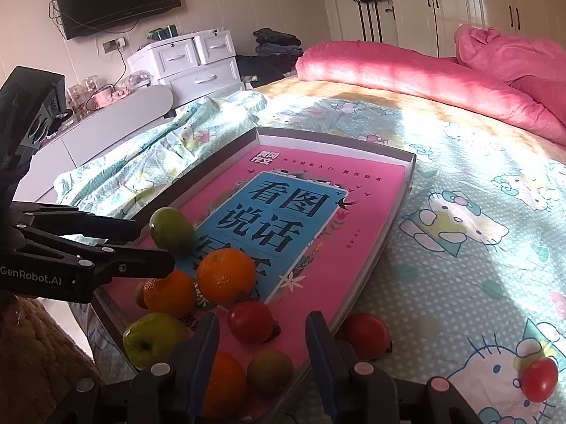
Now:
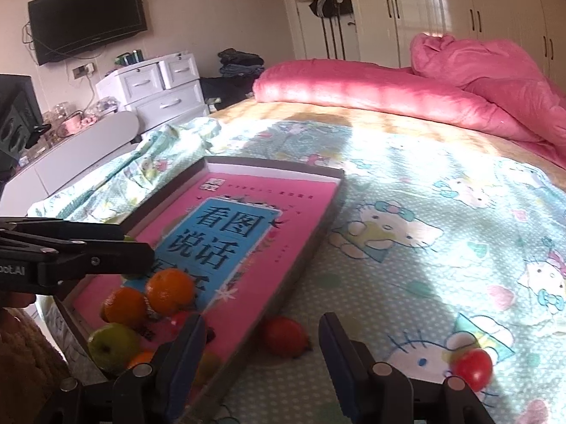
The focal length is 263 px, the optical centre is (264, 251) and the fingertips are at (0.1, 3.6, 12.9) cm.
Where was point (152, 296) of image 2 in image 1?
[204, 280]
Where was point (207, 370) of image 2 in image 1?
[278, 372]
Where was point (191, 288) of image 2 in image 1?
[252, 272]
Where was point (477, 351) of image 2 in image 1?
[545, 359]
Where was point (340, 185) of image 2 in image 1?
[410, 168]
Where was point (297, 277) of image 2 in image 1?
[374, 267]
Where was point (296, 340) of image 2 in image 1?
[380, 339]
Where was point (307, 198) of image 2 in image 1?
[375, 179]
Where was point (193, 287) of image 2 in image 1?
[254, 271]
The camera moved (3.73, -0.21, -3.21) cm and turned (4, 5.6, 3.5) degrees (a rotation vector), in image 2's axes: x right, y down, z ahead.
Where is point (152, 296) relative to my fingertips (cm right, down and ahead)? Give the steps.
In image 1: (204, 280)
Lens distortion: too large to triangulate
Depth by eye ~ 20.1 cm
Right of the camera ~ -9.2 cm
Down from the camera ~ 3.7 cm
From the fingertips = (right, down, depth) - fingertips = (-9.2, 3.7, 20.1) - (0.1, 3.6, 12.9) = (-9.3, 0.1, 7.2) cm
Is that point where the fingertips would close? no
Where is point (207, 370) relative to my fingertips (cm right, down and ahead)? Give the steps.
In image 1: (278, 372)
Lens distortion: too large to triangulate
Depth by eye ~ 15.9 cm
Right of the camera ~ -3.8 cm
Down from the camera ~ 7.9 cm
From the fingertips = (right, down, depth) - fingertips = (-3.8, 7.9, 15.9) - (0.1, 3.6, 12.9) = (-3.9, 4.3, 3.0) cm
Is that point where the fingertips would close? no
